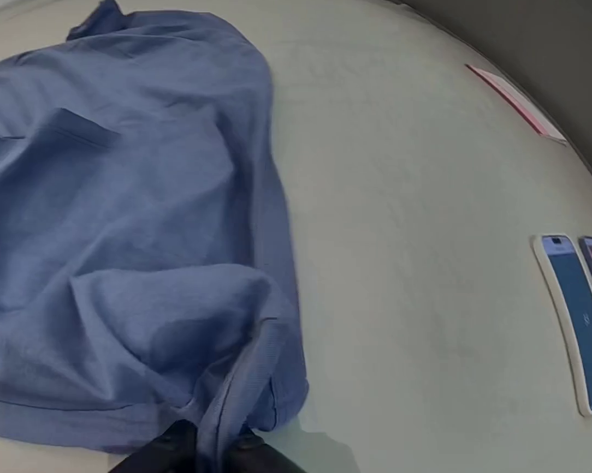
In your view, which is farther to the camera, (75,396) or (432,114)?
(432,114)

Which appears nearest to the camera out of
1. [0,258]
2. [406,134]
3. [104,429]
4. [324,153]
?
[104,429]

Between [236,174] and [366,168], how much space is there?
0.094 meters

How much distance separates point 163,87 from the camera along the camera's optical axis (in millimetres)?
231

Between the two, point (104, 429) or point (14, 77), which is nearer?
point (104, 429)

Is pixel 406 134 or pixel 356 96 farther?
pixel 356 96

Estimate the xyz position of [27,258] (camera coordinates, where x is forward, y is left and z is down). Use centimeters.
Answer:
(13.1, 15.2, 0.6)

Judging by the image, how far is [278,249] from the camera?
17.0cm

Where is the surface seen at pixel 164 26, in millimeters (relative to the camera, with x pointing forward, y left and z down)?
(300, 134, -261)

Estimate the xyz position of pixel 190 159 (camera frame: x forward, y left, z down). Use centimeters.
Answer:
(19.0, 6.5, -5.2)

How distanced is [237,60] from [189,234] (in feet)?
0.669

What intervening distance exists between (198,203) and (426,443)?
0.186 m

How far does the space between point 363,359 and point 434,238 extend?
99mm

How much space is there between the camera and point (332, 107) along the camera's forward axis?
26.6 centimetres

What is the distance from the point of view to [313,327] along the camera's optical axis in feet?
0.507

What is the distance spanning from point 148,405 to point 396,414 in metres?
0.125

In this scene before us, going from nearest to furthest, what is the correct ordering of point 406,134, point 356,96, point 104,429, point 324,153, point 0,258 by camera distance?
point 104,429 < point 0,258 < point 324,153 < point 406,134 < point 356,96

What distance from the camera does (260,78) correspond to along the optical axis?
0.259 meters

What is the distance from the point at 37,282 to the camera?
12.5 cm

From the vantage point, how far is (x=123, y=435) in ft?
0.339

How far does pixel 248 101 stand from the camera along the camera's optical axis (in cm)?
23.4

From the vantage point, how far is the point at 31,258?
13.2 cm

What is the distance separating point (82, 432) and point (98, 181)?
5.91 inches
